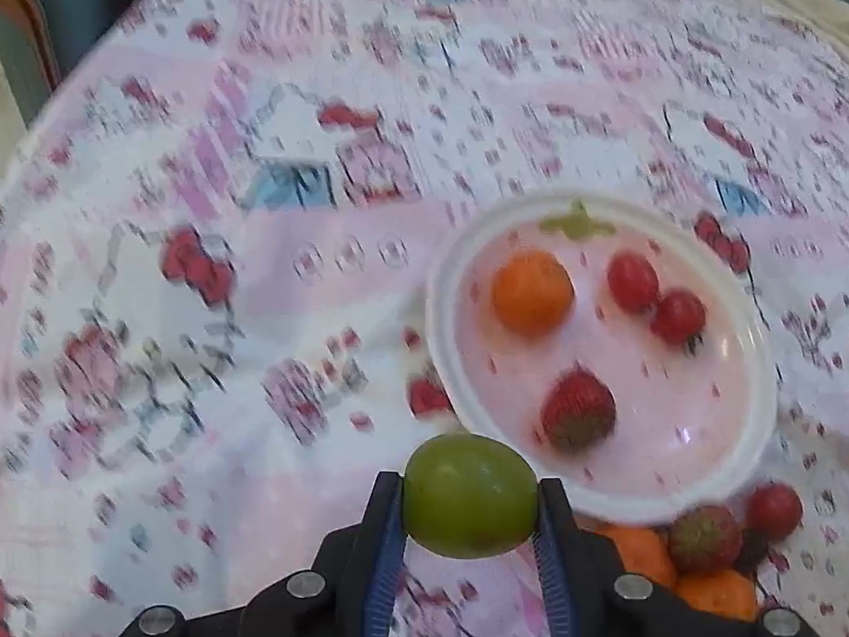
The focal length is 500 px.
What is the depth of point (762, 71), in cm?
49.0
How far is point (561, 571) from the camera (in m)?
0.084
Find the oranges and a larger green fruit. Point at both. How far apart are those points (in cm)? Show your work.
Oranges: pixel (718, 594), depth ~ 17.1 cm
Larger green fruit: pixel (468, 493), depth ~ 10.6 cm
Difference across the image ~ 12.1 cm
Depth difference = 17.1 - 10.6 = 6.5 cm
Straight-line distance = sqrt(difference across the image**2 + depth difference**2) = sqrt(12.1**2 + 6.5**2) = 13.7 cm
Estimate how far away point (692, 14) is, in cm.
55.9
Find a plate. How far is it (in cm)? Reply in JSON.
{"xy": [762, 363], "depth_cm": 25.6}
